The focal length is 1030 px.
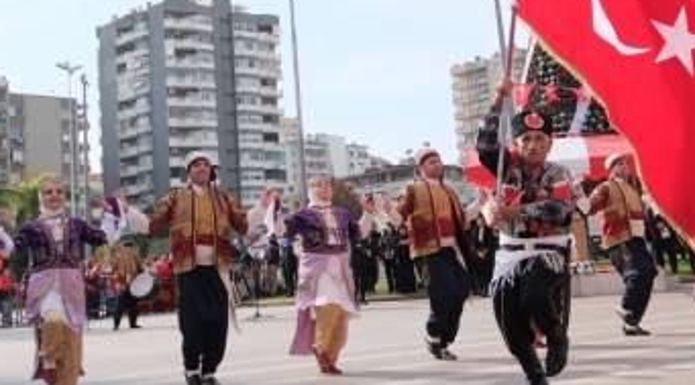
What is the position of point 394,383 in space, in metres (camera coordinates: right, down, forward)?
(0.38, 1.54, 8.43)

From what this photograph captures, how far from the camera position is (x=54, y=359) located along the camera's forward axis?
893cm

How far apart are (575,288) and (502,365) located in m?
12.2

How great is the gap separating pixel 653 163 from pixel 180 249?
435cm

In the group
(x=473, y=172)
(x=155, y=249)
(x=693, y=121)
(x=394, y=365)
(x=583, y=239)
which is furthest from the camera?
(x=155, y=249)

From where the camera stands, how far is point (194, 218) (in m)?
9.75

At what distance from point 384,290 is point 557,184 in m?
23.9

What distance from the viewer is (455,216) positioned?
1036cm

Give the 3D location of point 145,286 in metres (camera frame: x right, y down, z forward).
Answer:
(-2.32, 1.07, 12.10)

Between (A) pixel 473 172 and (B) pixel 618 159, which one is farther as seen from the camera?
(A) pixel 473 172

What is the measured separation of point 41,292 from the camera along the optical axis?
9.24 meters

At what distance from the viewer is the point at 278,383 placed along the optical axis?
9.16 m

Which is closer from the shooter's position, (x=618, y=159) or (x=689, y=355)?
(x=689, y=355)

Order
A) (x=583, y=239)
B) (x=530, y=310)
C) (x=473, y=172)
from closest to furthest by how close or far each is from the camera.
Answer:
(x=530, y=310)
(x=583, y=239)
(x=473, y=172)

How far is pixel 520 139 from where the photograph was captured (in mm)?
7052

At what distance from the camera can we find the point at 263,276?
32.4 metres

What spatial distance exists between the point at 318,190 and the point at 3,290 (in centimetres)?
1935

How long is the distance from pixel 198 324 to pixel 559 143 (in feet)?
52.7

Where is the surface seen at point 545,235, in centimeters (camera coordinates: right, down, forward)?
(132, 28, 684)

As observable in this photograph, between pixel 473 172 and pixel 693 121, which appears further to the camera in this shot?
pixel 473 172

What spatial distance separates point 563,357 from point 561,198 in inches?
42.9

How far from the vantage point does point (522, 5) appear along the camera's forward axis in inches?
331

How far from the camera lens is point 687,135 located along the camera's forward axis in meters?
8.36
